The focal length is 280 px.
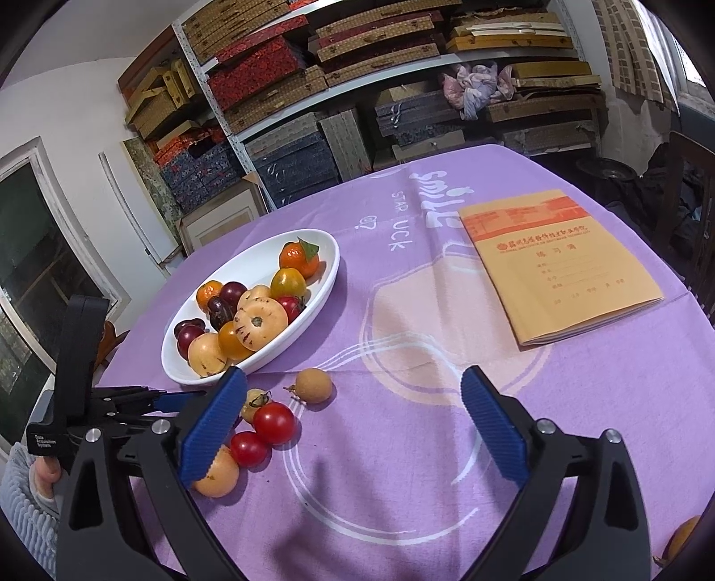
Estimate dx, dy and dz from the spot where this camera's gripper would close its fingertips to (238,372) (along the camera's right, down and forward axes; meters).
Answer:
(-0.048, -0.005, -0.027)

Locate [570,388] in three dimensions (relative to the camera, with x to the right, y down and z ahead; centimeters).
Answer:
(13.4, 5.8, 12.2)

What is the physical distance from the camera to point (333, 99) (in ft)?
3.656

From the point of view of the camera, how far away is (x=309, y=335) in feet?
0.839

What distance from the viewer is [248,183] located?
1239mm

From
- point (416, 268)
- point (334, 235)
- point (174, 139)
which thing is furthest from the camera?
point (174, 139)

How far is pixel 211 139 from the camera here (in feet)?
4.414

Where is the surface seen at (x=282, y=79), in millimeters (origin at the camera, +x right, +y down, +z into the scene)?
(-316, -959, 921)

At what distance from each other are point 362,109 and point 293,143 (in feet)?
1.258

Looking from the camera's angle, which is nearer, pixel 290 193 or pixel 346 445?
pixel 346 445

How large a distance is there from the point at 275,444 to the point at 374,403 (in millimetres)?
75

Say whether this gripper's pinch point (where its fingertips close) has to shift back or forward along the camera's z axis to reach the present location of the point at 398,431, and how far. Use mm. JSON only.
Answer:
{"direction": "forward", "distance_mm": 25}

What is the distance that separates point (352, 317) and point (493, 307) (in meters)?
0.125

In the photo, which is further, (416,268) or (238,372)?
(416,268)

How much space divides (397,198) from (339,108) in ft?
3.484

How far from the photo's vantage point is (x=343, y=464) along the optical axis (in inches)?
5.86

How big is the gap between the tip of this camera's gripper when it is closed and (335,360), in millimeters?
95

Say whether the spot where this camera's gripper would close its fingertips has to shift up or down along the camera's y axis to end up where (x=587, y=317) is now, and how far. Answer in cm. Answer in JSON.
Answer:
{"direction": "up", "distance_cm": 2.1}

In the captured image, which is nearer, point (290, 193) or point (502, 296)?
point (502, 296)

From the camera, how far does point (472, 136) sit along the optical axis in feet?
3.397

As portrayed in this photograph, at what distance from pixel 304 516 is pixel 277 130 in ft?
4.694

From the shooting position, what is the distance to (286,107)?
3.403ft

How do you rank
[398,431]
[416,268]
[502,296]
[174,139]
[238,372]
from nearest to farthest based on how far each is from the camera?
[238,372] → [398,431] → [502,296] → [416,268] → [174,139]

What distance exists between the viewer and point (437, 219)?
316 millimetres

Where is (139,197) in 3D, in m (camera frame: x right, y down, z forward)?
(-1.259, -0.572, 1.179)

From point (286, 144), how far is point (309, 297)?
1.197 metres

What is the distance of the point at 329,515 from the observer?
0.124 meters
